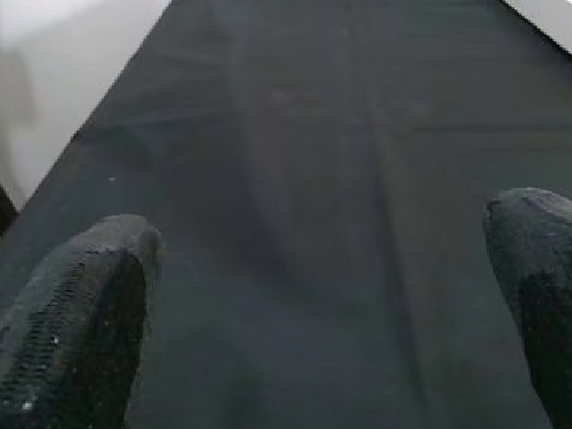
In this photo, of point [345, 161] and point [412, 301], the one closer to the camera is point [412, 301].
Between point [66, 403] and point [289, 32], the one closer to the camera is point [66, 403].
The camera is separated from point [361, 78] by 453mm.
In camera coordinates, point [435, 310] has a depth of 266mm.
